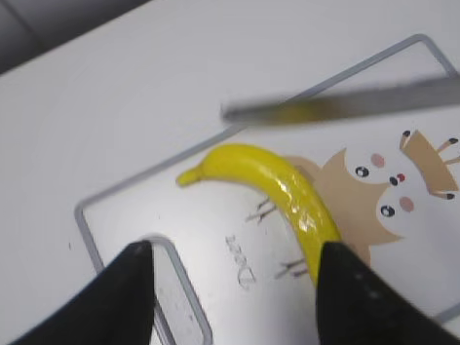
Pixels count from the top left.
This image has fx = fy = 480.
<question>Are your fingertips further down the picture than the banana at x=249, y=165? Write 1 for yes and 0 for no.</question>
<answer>1</answer>
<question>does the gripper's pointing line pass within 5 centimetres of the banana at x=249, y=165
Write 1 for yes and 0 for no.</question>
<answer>0</answer>
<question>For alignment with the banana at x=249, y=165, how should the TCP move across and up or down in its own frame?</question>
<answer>right: 1.7 centimetres, down: 7.6 centimetres</answer>
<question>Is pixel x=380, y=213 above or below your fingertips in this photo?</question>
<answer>above</answer>
